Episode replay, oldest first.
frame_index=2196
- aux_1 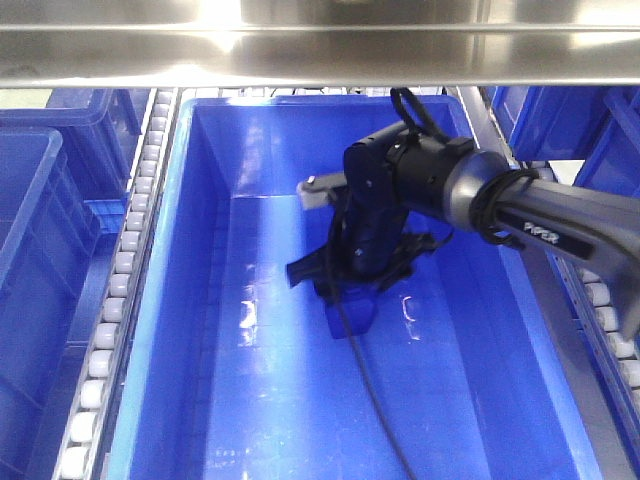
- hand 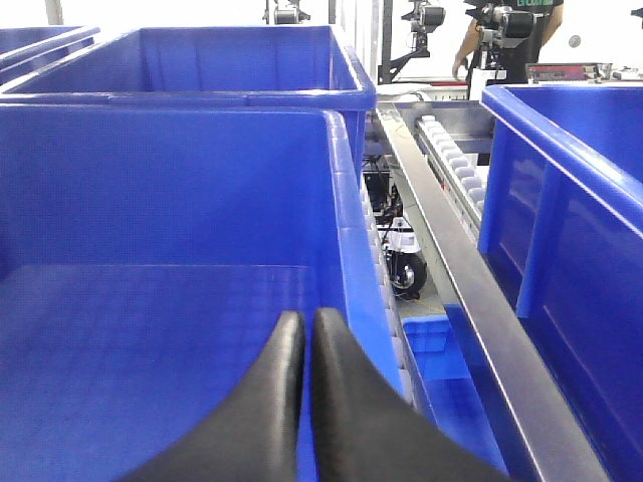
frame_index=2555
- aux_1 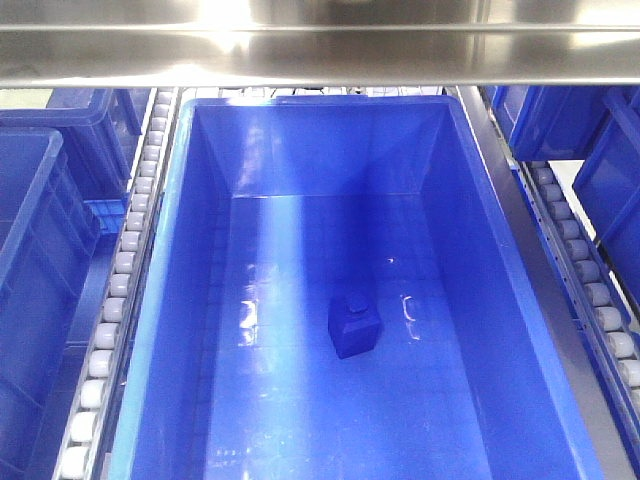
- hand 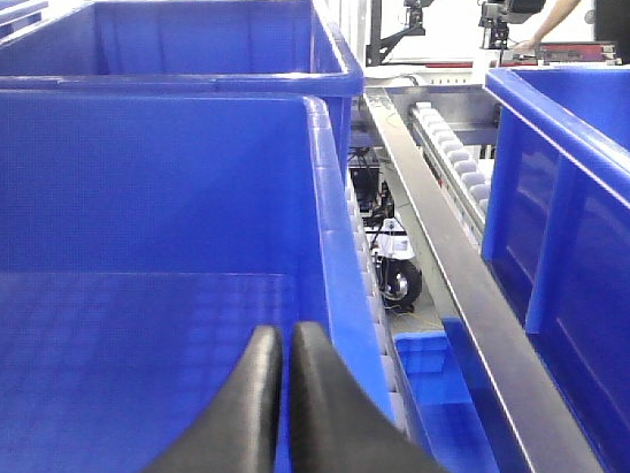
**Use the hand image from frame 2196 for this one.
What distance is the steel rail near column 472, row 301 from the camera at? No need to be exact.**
About 0.40 m

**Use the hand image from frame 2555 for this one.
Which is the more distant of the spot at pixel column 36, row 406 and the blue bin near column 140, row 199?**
The blue bin near column 140, row 199

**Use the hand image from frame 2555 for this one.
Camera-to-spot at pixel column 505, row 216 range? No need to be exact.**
About 0.47 m

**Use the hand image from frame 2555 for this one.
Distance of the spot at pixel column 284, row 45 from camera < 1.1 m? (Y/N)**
Y

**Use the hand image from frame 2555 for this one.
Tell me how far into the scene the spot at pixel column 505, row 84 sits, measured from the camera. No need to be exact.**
About 0.43 m

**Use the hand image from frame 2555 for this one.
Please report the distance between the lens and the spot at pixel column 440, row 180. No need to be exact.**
About 0.76 m

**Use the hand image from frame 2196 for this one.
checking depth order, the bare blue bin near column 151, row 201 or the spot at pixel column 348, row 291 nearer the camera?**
The spot at pixel column 348, row 291

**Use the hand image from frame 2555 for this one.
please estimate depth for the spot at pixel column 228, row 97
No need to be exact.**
About 0.41 m

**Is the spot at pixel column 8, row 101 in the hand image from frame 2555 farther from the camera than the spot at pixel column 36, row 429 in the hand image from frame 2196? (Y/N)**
Y

